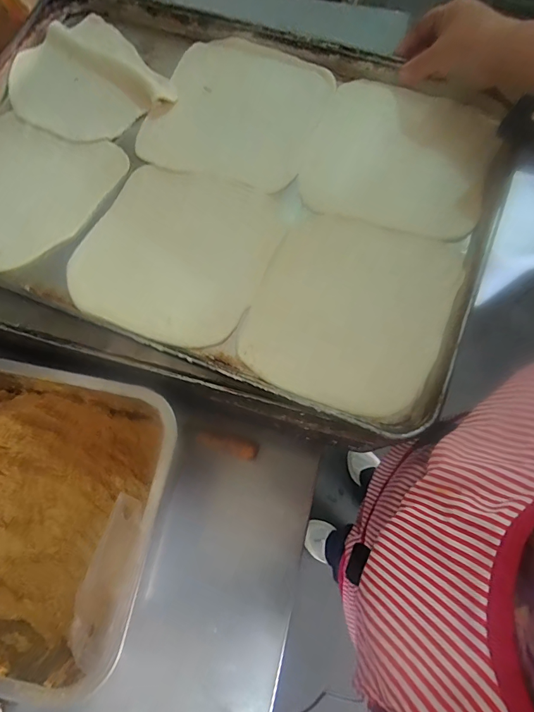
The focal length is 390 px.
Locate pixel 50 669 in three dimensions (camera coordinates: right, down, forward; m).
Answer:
(-0.184, 0.267, 0.334)

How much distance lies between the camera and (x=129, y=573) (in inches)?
12.84

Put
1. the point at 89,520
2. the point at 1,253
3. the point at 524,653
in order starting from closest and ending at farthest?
1. the point at 524,653
2. the point at 1,253
3. the point at 89,520

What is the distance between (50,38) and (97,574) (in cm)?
61.0

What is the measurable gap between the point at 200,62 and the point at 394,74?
0.229 meters

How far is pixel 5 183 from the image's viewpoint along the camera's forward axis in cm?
44.4

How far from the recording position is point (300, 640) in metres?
1.074

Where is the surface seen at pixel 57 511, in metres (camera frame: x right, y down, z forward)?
(-0.248, 0.184, 0.466)

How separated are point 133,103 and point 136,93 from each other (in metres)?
0.011

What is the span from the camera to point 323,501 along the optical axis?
47.95 inches

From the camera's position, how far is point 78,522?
1.530 ft

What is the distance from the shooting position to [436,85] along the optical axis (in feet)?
1.456

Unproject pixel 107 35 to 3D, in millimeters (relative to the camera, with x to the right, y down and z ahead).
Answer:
(-199, -402, 492)

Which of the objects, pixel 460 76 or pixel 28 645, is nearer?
pixel 28 645

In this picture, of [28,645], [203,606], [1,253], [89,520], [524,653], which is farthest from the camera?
[203,606]

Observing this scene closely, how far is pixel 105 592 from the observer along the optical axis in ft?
1.022

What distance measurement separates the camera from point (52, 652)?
0.358 meters

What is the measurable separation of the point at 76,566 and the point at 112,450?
129 millimetres

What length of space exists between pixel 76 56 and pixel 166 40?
0.367 feet

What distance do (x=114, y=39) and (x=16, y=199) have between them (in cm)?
24.5

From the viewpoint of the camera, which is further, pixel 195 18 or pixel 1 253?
pixel 195 18

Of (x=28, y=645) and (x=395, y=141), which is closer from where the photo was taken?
(x=28, y=645)

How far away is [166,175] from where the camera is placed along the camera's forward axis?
438 mm
